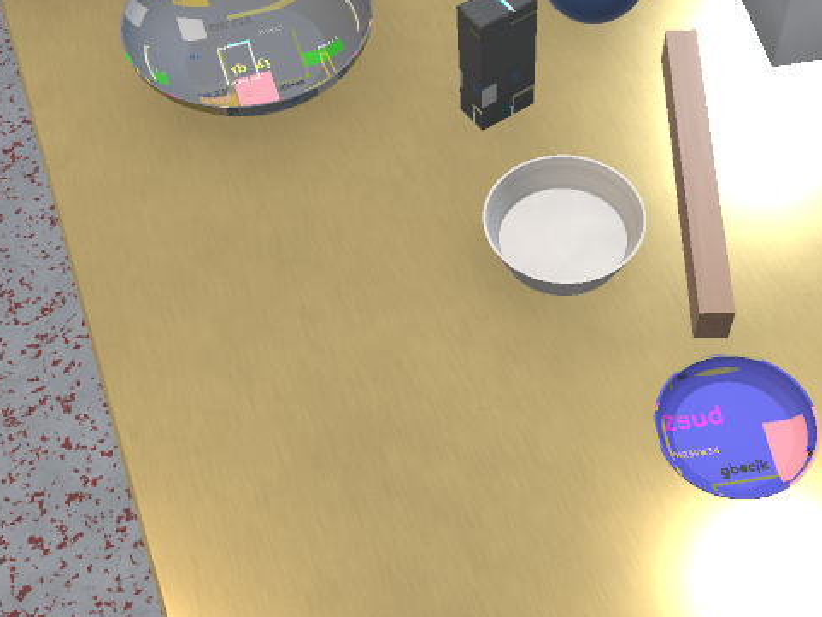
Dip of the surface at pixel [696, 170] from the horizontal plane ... 0 degrees
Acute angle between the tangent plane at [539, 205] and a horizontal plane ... 0 degrees
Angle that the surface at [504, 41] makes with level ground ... 90 degrees
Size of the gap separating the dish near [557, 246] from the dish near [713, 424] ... 50 mm
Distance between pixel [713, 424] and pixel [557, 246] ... 107 mm
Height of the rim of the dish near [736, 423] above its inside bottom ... 9 mm
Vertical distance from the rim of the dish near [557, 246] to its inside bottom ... 15 mm
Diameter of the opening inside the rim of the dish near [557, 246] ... 68 mm
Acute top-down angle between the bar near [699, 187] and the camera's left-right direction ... 88 degrees
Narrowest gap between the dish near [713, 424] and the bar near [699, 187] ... 15 mm
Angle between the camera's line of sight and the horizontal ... 55 degrees
